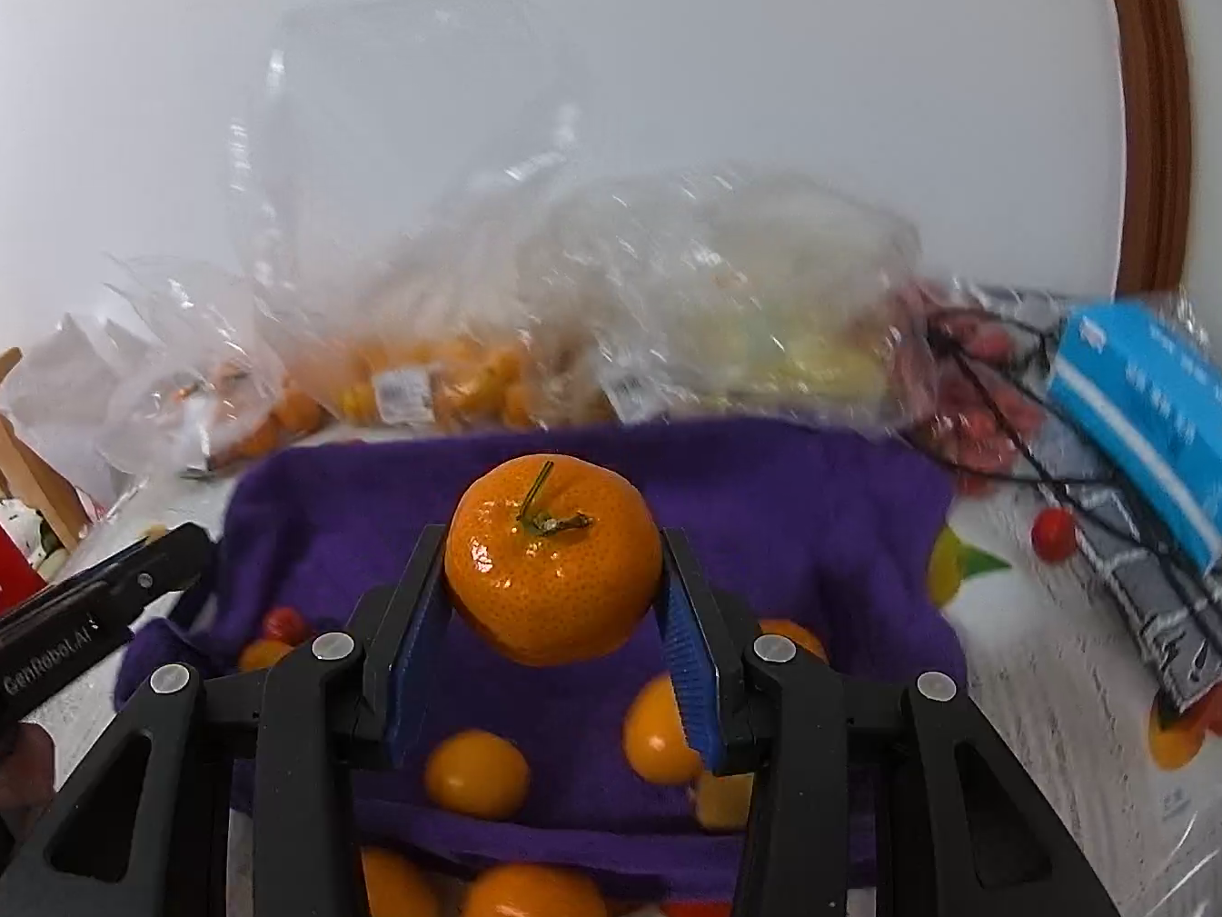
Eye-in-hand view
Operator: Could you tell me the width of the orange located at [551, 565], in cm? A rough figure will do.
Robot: approximately 4 cm
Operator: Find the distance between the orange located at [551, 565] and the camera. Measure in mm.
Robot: approximately 94 mm
